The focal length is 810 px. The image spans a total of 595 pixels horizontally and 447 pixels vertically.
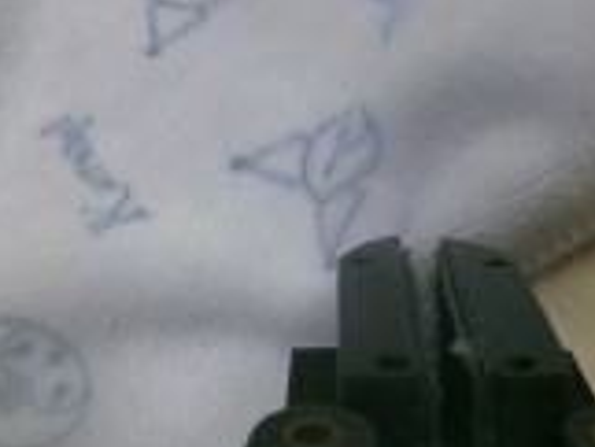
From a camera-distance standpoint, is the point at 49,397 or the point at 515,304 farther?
the point at 49,397

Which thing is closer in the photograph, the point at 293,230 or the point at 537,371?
the point at 537,371

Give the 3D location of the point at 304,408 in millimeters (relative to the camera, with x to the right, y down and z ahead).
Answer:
(1, 17, 75)

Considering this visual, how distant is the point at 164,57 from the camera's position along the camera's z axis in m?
0.167

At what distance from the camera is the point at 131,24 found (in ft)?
0.565

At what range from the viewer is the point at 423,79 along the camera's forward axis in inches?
5.50

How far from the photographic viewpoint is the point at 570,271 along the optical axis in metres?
0.121

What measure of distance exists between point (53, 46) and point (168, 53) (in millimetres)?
25

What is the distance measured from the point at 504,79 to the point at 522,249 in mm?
30

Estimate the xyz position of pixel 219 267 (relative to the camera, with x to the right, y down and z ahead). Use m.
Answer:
(-0.012, 0.007, 0.130)

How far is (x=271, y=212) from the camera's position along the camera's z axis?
136 millimetres

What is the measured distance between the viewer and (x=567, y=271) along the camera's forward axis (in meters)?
0.122

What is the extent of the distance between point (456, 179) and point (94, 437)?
2.67 inches

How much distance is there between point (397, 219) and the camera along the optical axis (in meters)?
0.127

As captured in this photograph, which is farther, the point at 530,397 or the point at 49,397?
the point at 49,397

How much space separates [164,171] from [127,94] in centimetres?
2.5

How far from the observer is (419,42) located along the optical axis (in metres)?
0.146

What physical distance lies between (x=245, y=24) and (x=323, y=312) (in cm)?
7.3

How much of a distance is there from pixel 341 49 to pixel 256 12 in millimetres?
23

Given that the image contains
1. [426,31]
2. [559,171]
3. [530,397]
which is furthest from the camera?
[426,31]

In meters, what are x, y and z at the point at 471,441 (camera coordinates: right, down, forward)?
(0.018, 0.022, 0.079)

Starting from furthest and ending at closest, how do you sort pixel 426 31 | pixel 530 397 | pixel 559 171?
pixel 426 31 → pixel 559 171 → pixel 530 397

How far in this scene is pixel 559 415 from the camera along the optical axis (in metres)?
0.075
